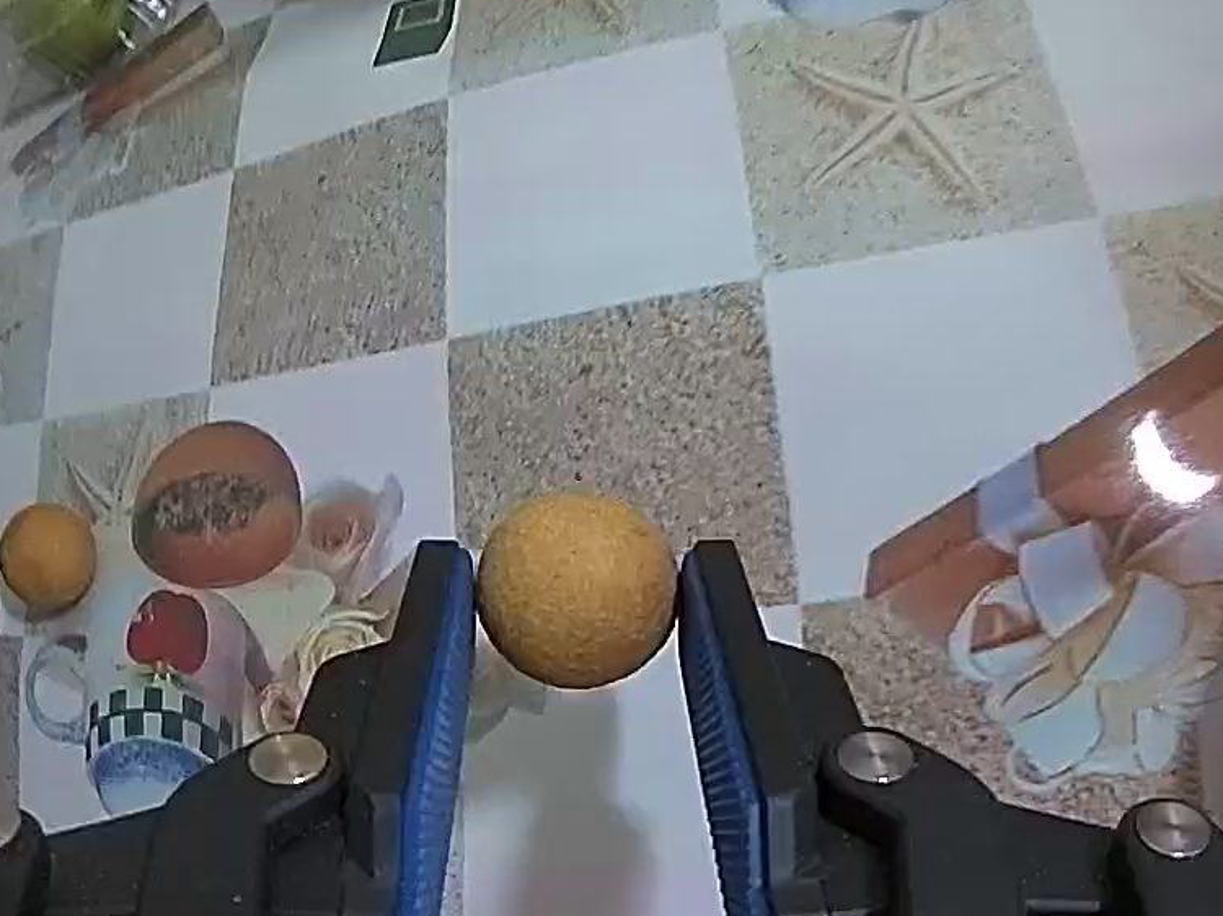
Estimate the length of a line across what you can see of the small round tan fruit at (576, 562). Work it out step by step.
True size ≈ 2.5 cm
Edges: (576, 488), (576, 690)
Size in pixels = 690 - 488 = 202 px
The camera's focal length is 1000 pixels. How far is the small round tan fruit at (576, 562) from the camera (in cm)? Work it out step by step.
Depth = focal length · true size / size in pixels = 1000 · 2.5 / 202 = 12.4 cm
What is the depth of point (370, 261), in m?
0.23
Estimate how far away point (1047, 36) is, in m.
0.18
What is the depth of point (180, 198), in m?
0.26
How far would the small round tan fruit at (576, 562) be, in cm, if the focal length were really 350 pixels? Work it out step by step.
Depth = focal length · true size / size in pixels = 350 · 2.5 / 202 = 4.3 cm
